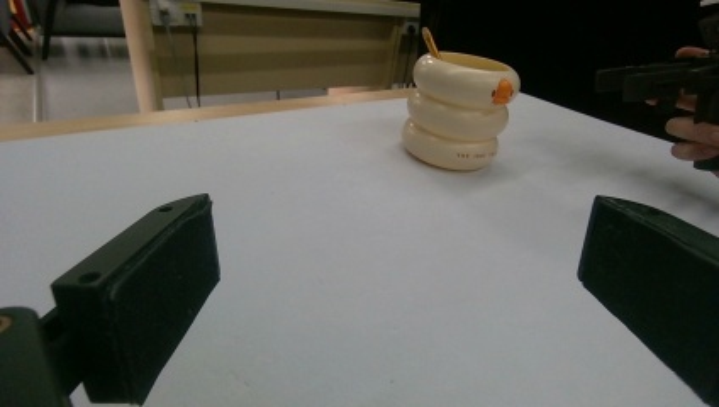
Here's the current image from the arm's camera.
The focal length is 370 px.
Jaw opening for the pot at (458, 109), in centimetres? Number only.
9.7

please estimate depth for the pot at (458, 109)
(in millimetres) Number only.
340

